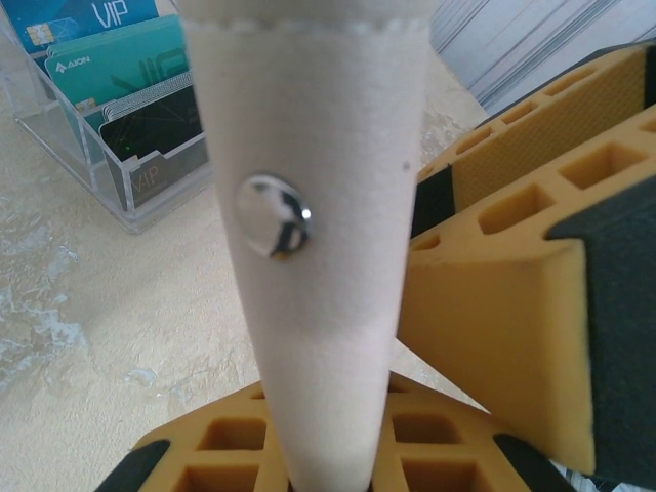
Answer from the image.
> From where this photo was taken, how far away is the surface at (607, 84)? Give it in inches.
Its depth is about 3 in.
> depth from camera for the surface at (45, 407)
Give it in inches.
Its depth is about 7 in.
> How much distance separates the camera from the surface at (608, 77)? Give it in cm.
Close to 8 cm.
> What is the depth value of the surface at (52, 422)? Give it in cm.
Roughly 18 cm from the viewpoint.
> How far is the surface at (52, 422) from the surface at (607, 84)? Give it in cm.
Around 24 cm.
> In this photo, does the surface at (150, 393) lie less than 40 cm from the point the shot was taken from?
Yes.
